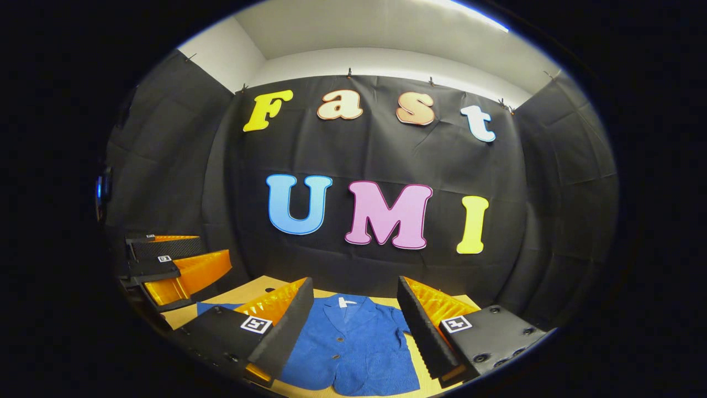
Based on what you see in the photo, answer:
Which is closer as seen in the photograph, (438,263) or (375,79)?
(438,263)

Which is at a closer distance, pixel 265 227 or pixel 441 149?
pixel 441 149

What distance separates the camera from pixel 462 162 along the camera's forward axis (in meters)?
0.706

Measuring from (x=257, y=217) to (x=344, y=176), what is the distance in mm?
495

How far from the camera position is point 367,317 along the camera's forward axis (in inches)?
22.25

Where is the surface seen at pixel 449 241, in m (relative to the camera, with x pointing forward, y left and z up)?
(0.693, -0.426, -0.190)

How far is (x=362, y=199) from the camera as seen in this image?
737 millimetres

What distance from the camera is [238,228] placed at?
0.814 meters

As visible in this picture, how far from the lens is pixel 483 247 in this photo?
67.4 cm

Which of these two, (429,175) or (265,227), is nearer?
(429,175)

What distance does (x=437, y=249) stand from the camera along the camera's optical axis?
0.701 metres

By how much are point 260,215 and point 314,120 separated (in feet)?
1.990

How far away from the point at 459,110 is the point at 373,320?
1230mm

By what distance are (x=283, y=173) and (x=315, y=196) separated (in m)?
0.212

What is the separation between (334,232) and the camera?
75.6 centimetres

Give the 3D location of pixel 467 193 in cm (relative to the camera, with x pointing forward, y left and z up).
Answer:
(69.5, -52.0, 5.2)

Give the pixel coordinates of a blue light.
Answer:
[99, 189]

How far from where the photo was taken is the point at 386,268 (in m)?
0.737
